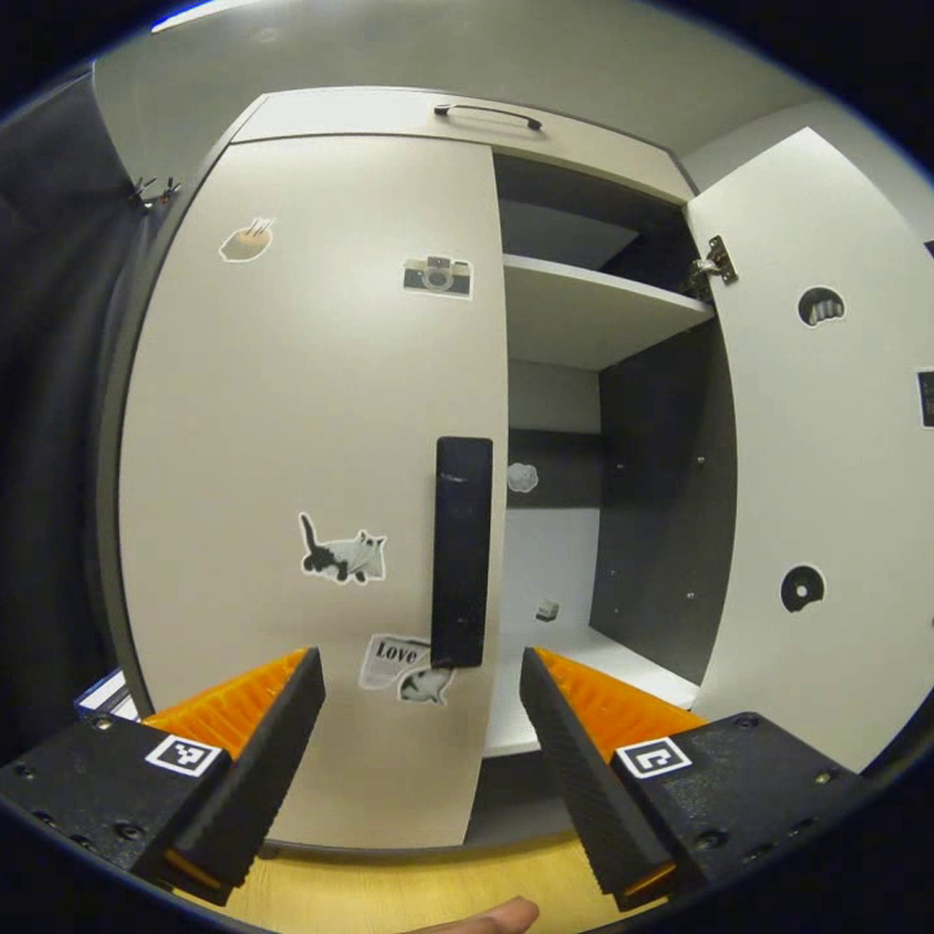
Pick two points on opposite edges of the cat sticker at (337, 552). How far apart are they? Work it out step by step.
Physical span ~ 4.7 cm
Opposite edges: (304, 543), (384, 565)
Span in the image = sqrt((384 - 304)**2 + (565 - 543)**2) = 83 px
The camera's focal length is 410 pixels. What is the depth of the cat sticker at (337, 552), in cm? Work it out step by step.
Distance from the camera = focal length * physical span / span in the image = 410 * 4.7 / 83 = 23.2 cm
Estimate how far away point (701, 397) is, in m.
0.344
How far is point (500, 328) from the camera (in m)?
0.242
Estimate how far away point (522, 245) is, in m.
0.467
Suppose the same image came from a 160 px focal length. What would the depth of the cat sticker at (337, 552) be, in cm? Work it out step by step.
Distance from the camera = focal length * physical span / span in the image = 160 * 4.7 / 83 = 9.1 cm
